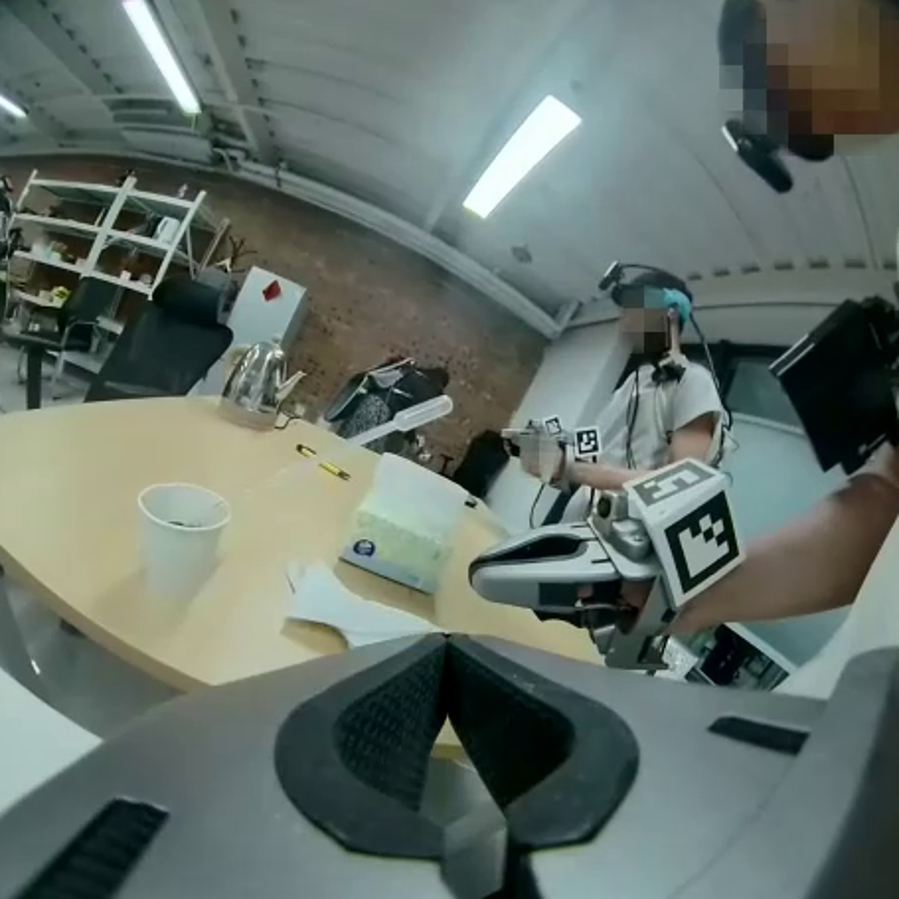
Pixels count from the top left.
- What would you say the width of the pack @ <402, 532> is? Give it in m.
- 0.123 metres
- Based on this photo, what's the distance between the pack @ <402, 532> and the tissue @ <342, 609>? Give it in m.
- 0.126 metres
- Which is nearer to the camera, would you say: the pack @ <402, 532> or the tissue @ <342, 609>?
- the tissue
